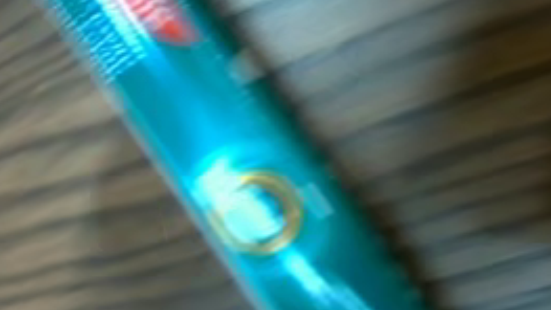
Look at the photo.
Work out how far point <179, 166> is from point <118, 244>. (in centimetres) Leave out the unit.
Answer: 3.5
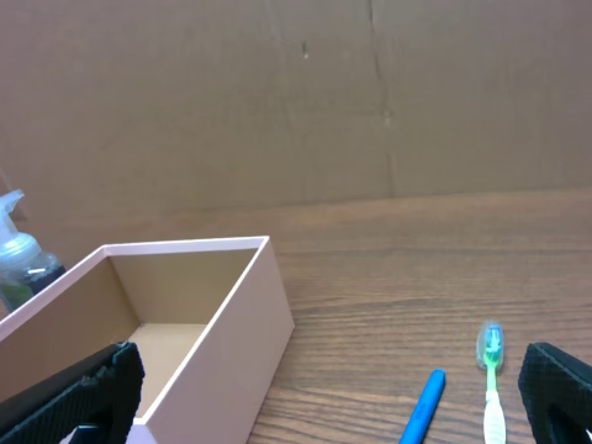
Work out how far point <543, 183> is from point <260, 74>. (in centimetres) Leave out the unit.
Answer: 43.8
